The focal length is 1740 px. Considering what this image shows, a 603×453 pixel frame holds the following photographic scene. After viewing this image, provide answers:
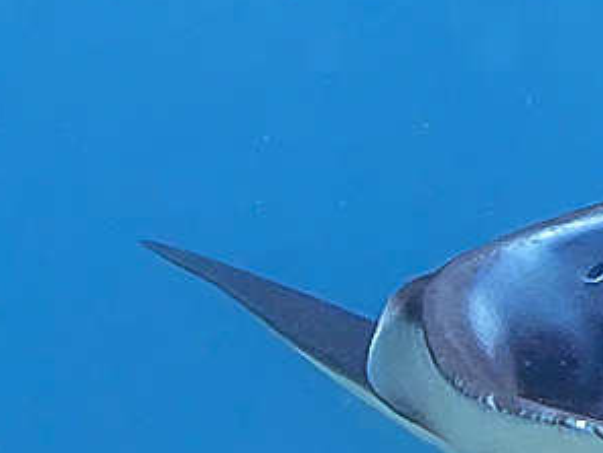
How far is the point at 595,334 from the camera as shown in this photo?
1.93 meters

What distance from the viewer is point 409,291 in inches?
71.6

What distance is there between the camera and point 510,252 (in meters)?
1.89

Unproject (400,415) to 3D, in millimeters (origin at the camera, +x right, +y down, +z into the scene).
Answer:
(112, 213, 2028)

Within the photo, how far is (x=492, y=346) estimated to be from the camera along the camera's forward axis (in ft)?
5.68

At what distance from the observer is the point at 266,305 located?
9.68 ft

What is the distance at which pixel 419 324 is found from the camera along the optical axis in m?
1.71

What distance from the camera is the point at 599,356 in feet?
6.33

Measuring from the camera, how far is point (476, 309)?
1.78 meters

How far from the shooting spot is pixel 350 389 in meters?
2.55
